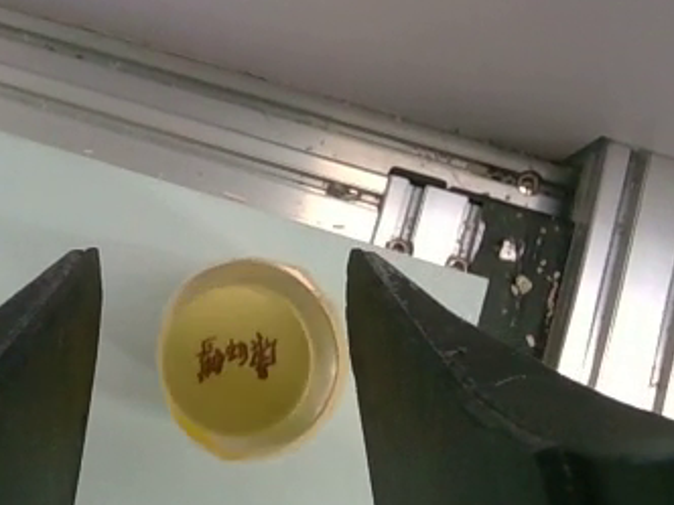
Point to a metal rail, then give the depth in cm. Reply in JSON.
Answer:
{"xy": [80, 94], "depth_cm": 40.1}

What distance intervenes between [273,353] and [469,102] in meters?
0.256

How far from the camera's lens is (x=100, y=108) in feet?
1.319

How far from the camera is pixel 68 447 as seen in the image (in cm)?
12.5

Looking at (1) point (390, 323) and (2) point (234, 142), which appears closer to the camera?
(1) point (390, 323)

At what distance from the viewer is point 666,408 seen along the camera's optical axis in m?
0.381

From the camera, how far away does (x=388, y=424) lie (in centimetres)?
12.1

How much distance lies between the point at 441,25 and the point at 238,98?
0.448 ft

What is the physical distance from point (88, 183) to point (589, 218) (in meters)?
0.240

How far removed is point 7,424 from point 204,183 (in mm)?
317

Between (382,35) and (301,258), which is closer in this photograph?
(382,35)

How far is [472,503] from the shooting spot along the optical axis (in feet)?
0.269

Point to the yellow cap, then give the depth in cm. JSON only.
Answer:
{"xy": [250, 362], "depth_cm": 15.5}

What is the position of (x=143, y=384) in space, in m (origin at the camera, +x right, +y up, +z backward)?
(-0.089, -0.060, -0.360)

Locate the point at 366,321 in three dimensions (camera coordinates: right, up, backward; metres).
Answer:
(0.005, -0.012, -0.140)

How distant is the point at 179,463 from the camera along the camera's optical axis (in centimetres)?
35.8

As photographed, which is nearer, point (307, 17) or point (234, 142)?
point (307, 17)

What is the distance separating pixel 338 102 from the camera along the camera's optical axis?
1.380ft

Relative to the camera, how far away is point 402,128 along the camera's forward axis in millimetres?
421
